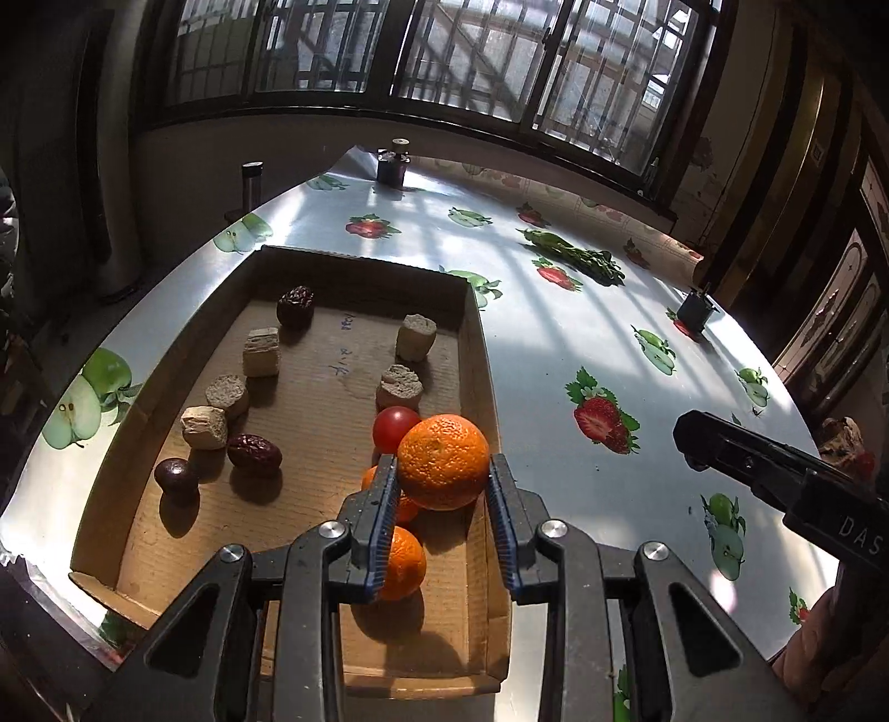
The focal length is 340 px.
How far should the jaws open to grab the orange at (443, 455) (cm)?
3.1 cm.
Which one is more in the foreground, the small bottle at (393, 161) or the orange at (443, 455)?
The orange.
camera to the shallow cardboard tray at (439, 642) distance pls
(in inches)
5.0 in.
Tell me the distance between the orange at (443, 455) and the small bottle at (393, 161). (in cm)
62.0 cm.
